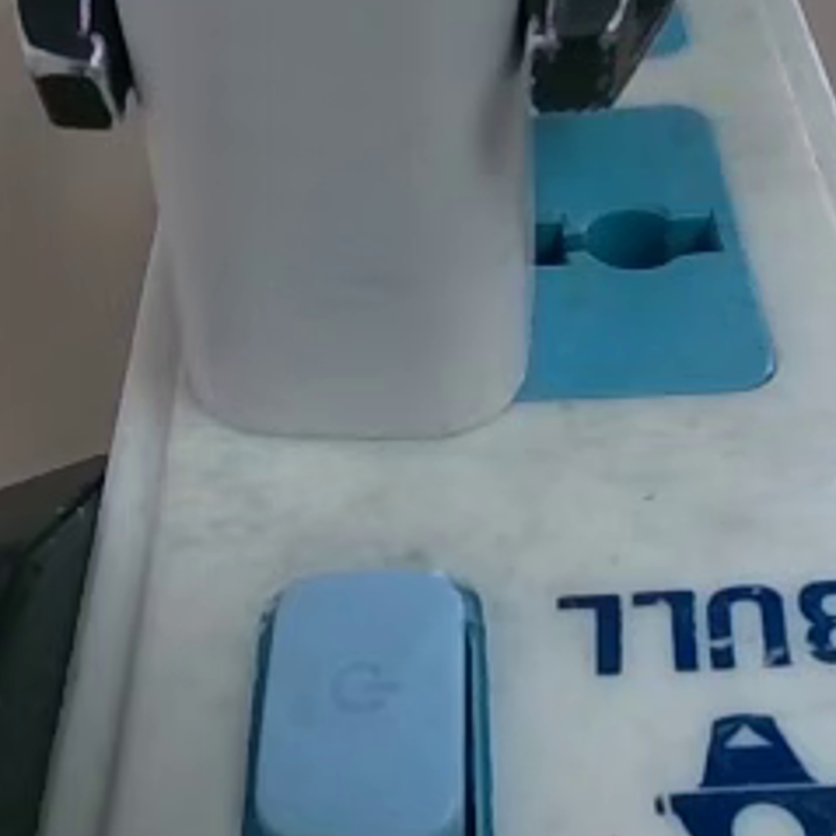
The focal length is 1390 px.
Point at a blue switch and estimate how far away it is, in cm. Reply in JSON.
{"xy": [369, 732], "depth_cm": 7.3}
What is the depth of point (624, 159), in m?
0.110
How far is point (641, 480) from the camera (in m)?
0.088
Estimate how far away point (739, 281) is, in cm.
10.0
